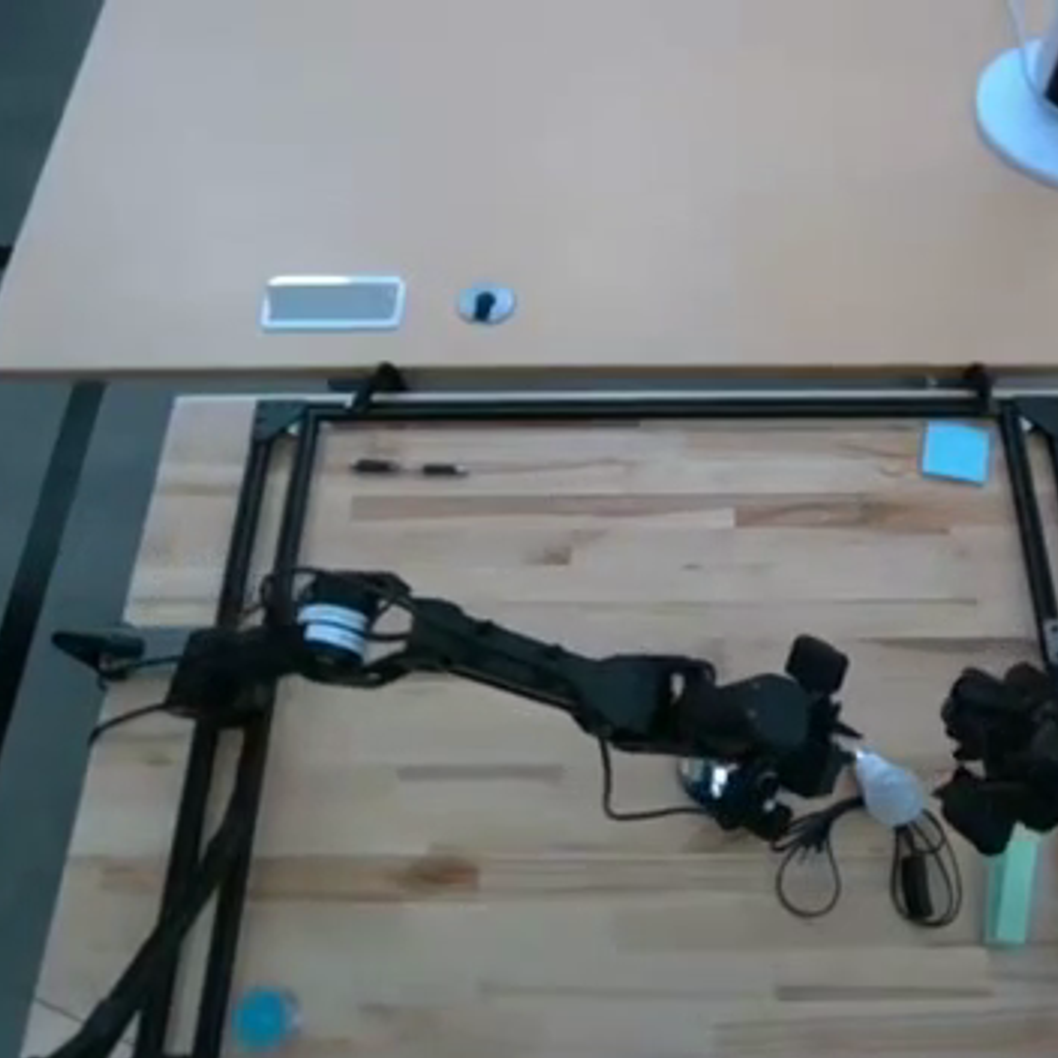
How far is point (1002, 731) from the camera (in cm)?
80.7
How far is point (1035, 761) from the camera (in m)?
0.707
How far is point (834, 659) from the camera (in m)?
0.850
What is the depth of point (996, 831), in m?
0.794
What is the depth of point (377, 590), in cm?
76.8
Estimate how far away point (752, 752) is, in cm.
84.1
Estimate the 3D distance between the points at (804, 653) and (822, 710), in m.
0.057
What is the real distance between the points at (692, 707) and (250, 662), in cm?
37.8
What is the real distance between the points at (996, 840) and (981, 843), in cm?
1.3
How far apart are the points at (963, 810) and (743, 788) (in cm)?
20.4
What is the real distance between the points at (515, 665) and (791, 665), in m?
0.276
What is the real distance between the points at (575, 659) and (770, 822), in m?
0.256
